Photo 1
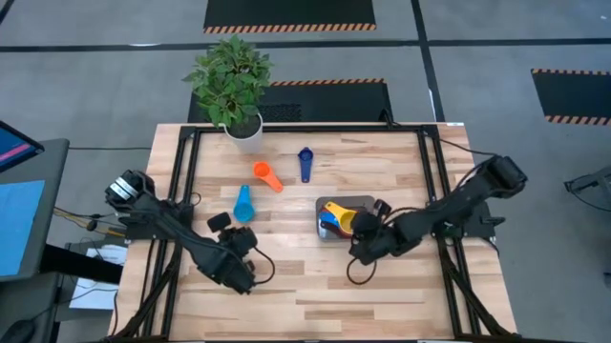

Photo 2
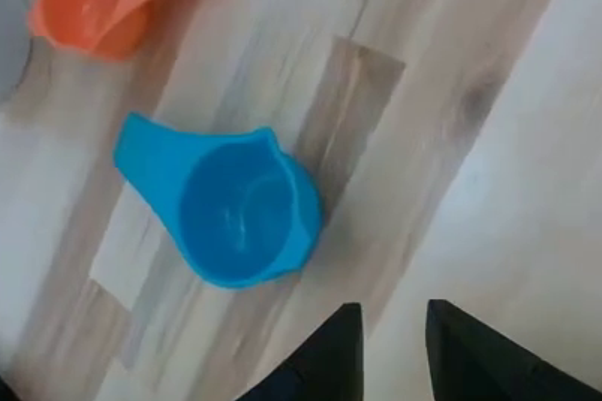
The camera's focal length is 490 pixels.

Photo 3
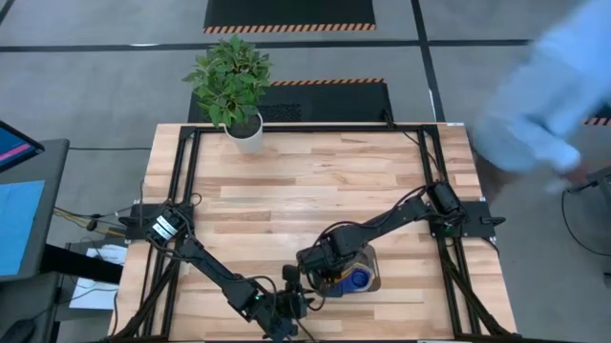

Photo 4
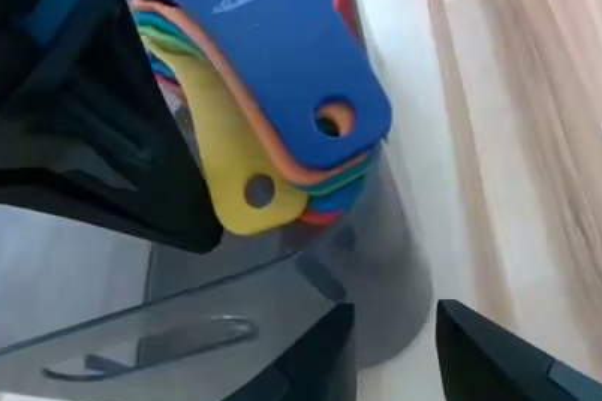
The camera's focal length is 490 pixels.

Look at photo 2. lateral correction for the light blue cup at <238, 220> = left: 0.065 m
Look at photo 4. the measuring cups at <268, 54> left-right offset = left: 0.031 m
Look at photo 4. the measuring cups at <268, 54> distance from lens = 0.126 m
